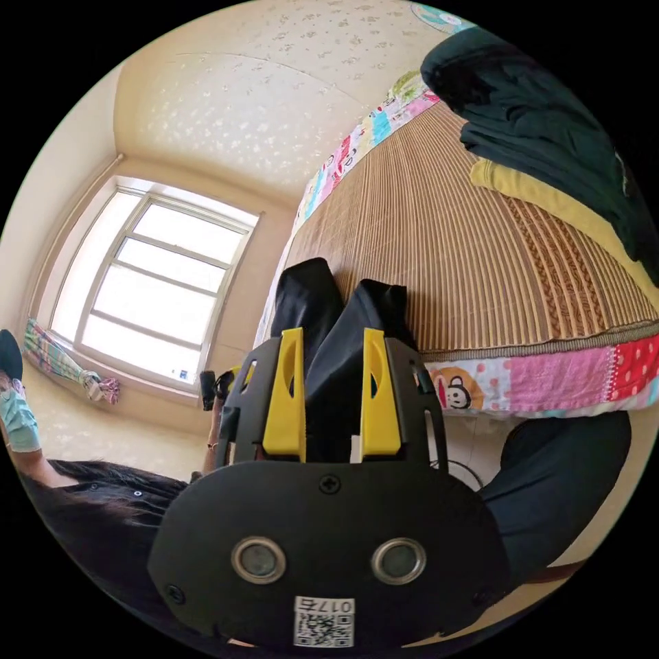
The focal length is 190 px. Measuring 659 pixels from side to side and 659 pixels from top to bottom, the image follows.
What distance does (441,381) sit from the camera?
0.614 feet

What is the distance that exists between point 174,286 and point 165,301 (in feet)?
0.479

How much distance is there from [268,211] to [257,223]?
178 mm

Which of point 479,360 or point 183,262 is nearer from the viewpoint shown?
point 479,360

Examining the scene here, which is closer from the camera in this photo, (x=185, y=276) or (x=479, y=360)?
(x=479, y=360)

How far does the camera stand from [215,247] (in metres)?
1.514

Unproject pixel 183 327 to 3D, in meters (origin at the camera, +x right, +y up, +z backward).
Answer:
(-1.184, 0.077, -1.293)

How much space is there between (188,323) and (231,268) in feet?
1.940

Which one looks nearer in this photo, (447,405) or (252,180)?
(447,405)

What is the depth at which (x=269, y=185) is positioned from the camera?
4.575 ft

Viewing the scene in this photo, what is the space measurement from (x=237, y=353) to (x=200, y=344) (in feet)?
1.092

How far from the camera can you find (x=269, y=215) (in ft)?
5.147

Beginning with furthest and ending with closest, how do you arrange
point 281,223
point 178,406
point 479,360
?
point 281,223 > point 178,406 > point 479,360

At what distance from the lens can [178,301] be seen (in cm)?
129.1

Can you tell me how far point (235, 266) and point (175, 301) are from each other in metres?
0.589

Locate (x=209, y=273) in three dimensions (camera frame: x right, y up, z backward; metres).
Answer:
(-1.067, 0.554, -1.450)

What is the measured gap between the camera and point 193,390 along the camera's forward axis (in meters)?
1.214

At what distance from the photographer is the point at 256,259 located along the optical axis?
1.510 meters

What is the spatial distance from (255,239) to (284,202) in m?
0.499

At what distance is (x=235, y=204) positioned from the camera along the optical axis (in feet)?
4.724

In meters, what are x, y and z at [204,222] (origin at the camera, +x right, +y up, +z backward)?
(-1.242, 1.126, -1.474)

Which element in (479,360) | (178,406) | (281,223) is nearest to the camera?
(479,360)

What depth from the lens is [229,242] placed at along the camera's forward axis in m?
1.579
